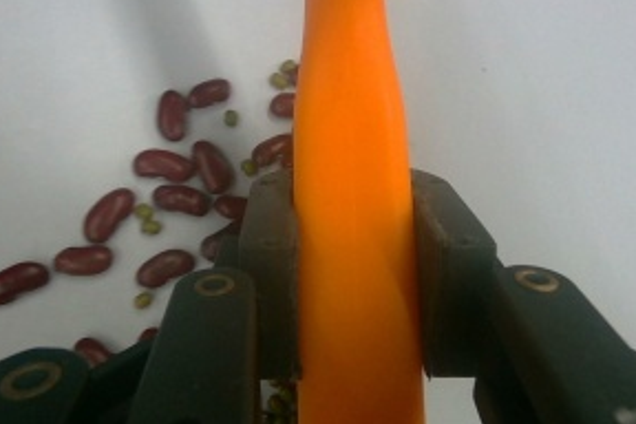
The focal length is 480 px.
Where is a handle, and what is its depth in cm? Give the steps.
Pixel: (352, 85)
Edges: (297, 218), (414, 215)
Apparent size = √((414 - 297)² + (218 - 215)²) = 117 px
Physical size ≈ 1.9 cm
Distance = focal length · physical size / apparent size = 480 · 1.9 / 117 = 7.8 cm
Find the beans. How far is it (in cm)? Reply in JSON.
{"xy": [186, 199], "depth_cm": 13.9}
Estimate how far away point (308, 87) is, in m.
0.079
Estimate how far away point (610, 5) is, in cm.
20.8
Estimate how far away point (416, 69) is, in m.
0.172
